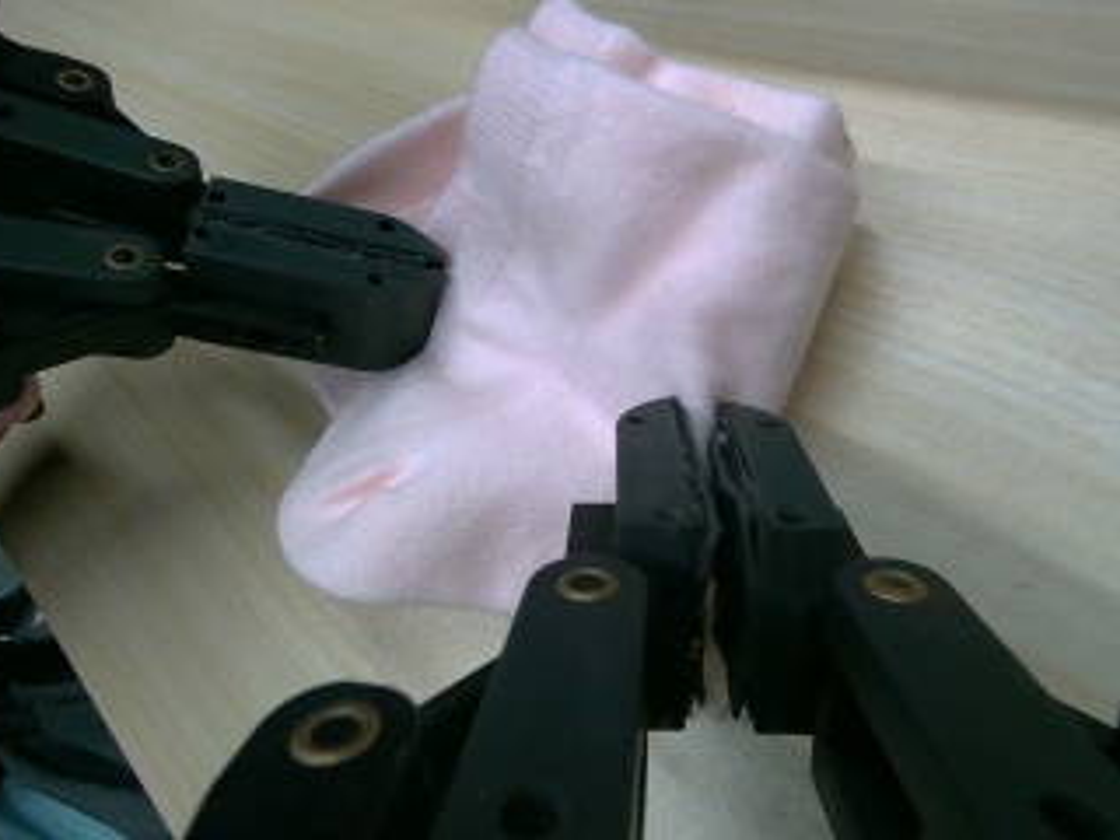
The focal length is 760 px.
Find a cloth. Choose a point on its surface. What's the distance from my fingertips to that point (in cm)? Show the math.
Where the fingertips would meet: at (692, 463), depth ≈ 11.2 cm
Cloth: at (624, 187), depth ≈ 9.2 cm
Forward = object depth - fingertip depth = 9.2 - 11.2 = -2.0 cm
Right of the fingertips ≈ -1.0 cm
Down from the fingertips ≈ -3.5 cm
Straight-line distance = √(forward² + right² + down²) = √((-2.0)² + (-1.0)² + (-3.5)²) = 4.2 cm
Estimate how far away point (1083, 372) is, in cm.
10.6
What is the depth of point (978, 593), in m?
0.102
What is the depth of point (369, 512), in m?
0.096
